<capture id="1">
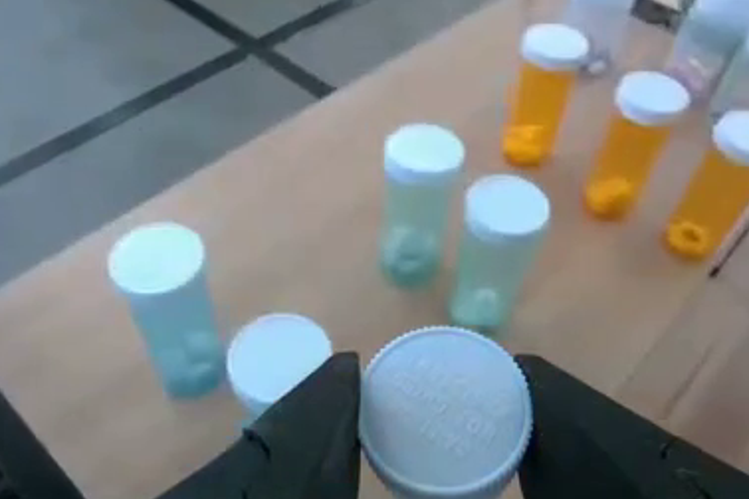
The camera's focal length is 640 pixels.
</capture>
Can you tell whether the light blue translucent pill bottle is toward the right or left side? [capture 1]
right
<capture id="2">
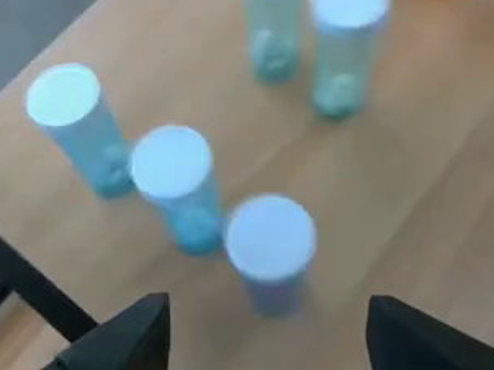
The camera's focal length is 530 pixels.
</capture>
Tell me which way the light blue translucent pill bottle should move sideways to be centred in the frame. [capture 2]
right
